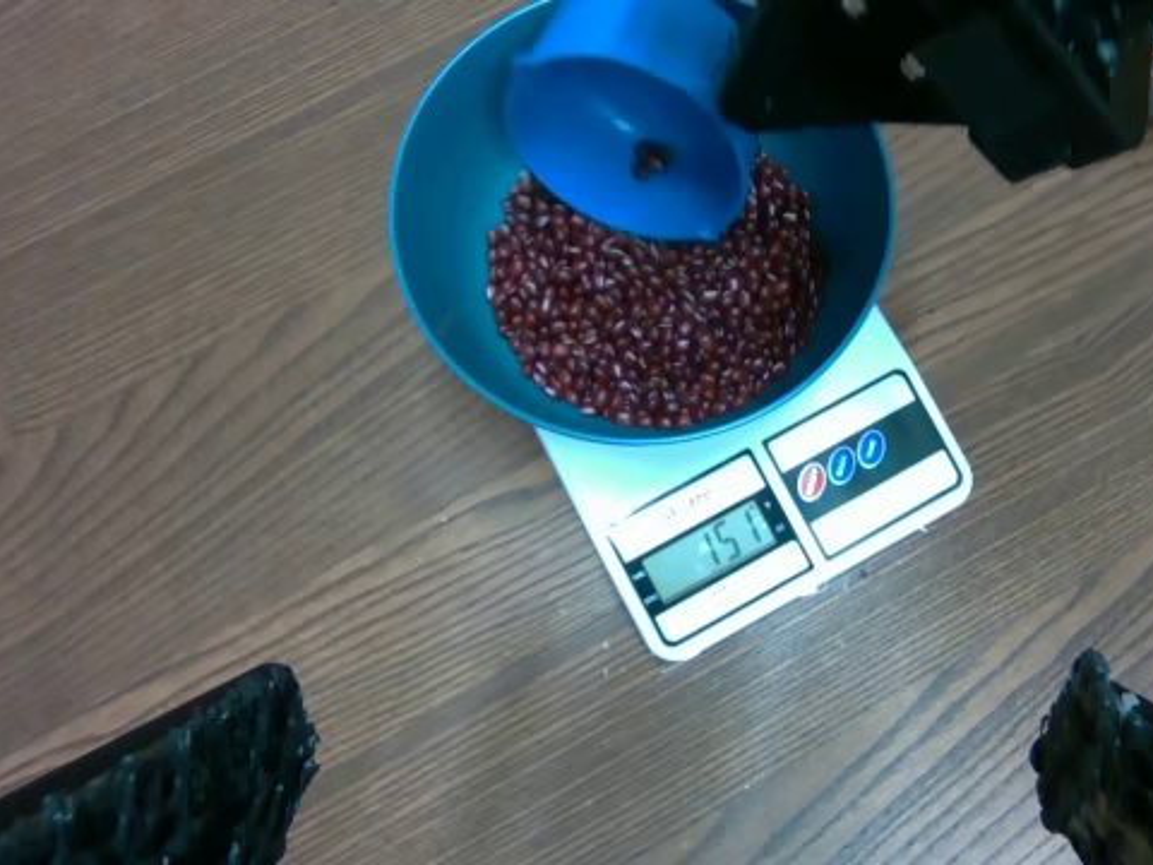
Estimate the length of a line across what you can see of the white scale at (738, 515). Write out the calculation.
True span ≈ 15.3 cm
Edges: (600, 551), (924, 383)
Apparent span = √((924 - 600)² + (551 - 383)²) = 365 px
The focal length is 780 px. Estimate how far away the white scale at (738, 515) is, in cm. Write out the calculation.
Distance = focal length × true span / apparent span = 780 × 15.3 / 365 = 32.7 cm
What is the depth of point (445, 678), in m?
0.323
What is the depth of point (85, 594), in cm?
33.0
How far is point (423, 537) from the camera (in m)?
0.336
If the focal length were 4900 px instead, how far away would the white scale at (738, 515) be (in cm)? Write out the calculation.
Distance = focal length × true span / apparent span = 4900 × 15.3 / 365 = 205.4 cm
